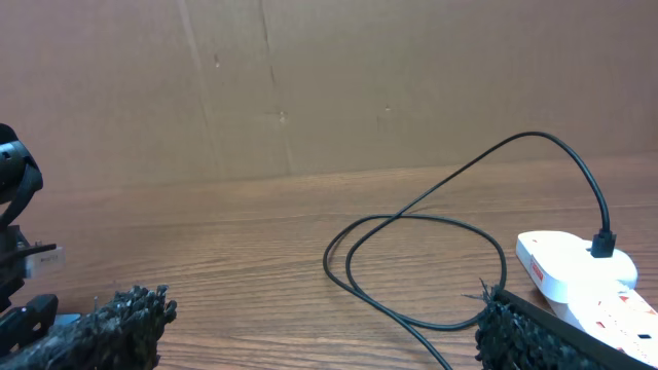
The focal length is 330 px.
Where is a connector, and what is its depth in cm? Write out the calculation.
Location: (604, 241)
Endpoints: (601, 257), (605, 230)
Apparent span = √((605 − 601)² + (257 − 230)²) = 27 px
Actual span ≈ 2.4 cm
Distance = focal length × actual span / apparent span = 330 × 2.4 / 27 = 29.3 cm
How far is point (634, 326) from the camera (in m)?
0.24
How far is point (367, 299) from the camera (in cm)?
32.8
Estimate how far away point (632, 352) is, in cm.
23.1
